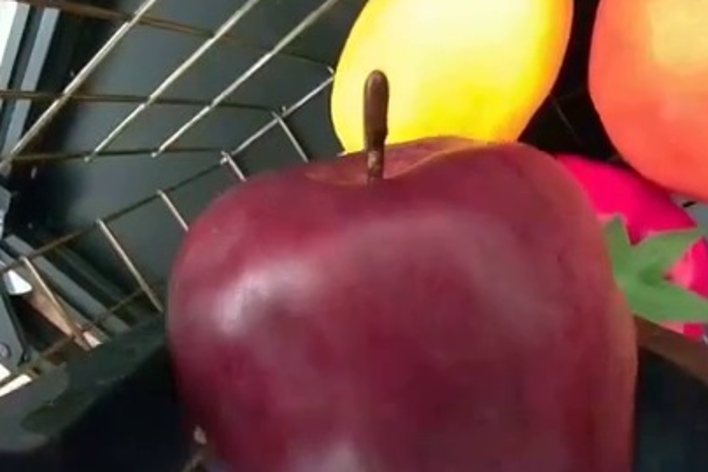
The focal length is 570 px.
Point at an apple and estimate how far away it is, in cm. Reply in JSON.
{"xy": [400, 325], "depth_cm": 7.2}
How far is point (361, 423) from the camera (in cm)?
7.4
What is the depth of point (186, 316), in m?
0.080
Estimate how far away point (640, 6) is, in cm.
12.0
